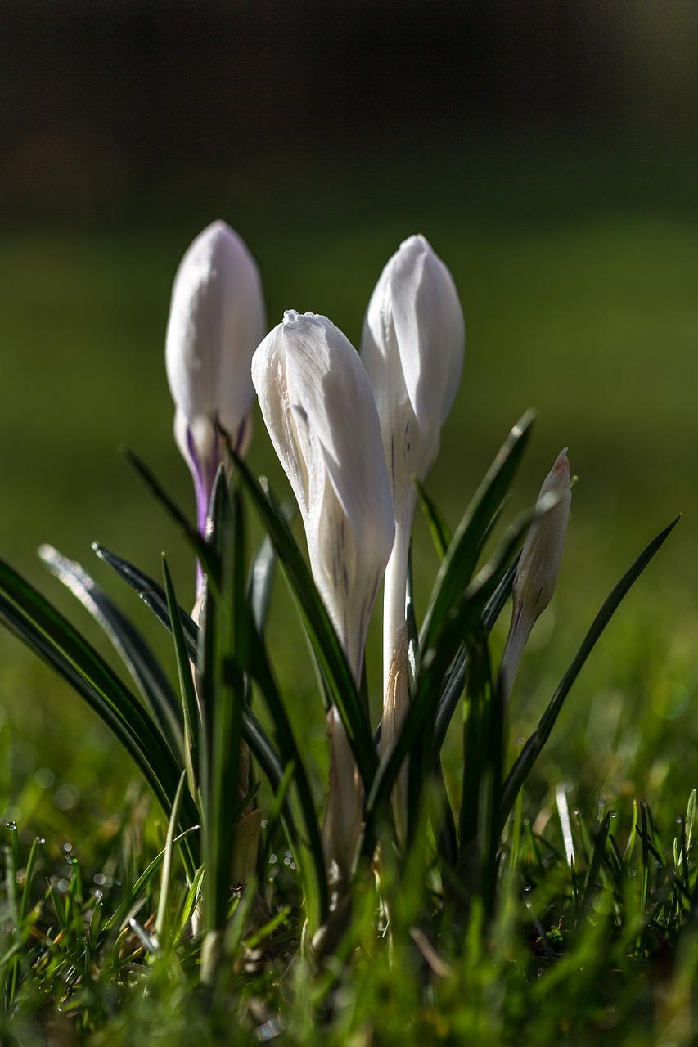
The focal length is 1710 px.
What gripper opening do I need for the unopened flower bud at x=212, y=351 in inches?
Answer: 0.6 in
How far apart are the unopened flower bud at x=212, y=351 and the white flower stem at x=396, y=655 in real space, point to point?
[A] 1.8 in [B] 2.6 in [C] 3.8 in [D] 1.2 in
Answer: [B]
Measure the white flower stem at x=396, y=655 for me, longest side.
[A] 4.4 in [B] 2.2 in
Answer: [B]
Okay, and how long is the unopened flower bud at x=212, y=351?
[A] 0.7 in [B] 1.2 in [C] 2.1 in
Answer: [C]
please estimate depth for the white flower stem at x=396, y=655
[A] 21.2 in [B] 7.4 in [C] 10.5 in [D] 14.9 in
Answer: [C]
